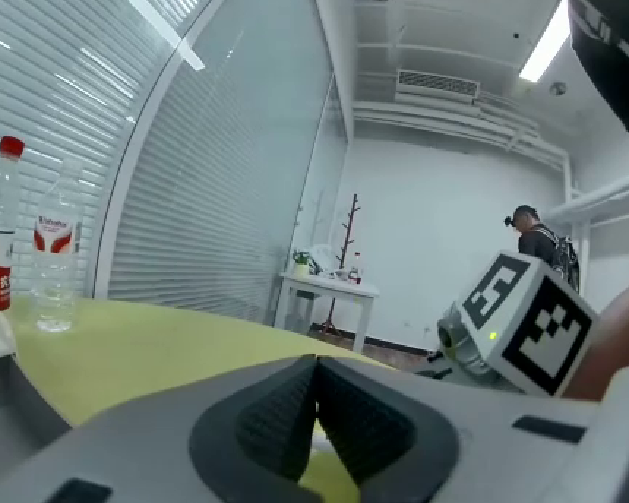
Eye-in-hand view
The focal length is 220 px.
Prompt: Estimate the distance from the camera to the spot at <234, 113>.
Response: Roughly 2.3 feet.

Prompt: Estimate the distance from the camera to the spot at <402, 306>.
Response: Roughly 8.5 feet.

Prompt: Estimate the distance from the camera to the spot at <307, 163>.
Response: Roughly 4.8 feet.

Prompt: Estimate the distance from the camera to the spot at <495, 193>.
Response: Roughly 7.8 feet.

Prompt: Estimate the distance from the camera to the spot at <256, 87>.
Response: Roughly 2.5 feet.

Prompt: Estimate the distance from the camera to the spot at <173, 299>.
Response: Roughly 2.0 feet.

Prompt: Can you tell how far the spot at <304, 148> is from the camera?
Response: About 4.5 feet from the camera.

